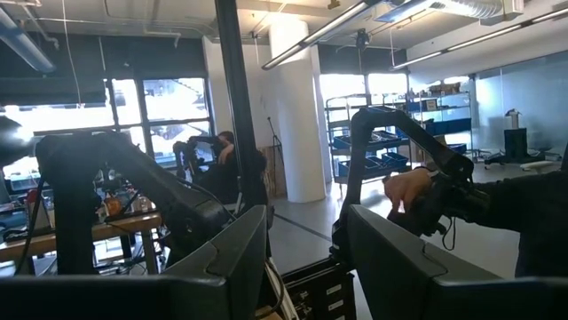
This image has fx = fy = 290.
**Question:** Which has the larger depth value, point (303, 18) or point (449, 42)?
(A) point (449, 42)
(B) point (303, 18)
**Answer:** A

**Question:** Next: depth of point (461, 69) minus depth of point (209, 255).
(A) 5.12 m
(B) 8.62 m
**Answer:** A

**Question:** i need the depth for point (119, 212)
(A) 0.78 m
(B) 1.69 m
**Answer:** B

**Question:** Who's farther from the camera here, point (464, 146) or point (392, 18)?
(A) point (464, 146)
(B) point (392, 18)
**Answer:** A

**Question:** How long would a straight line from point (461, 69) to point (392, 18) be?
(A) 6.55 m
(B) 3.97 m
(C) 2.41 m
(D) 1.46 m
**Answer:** C

